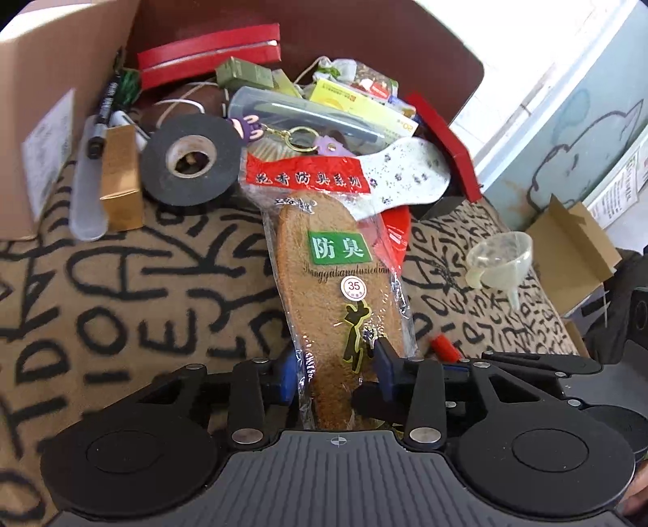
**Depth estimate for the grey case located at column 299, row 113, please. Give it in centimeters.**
about 24.6 centimeters

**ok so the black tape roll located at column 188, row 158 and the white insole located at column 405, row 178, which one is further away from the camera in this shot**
the white insole

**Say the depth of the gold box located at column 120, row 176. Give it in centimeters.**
about 14.2 centimeters

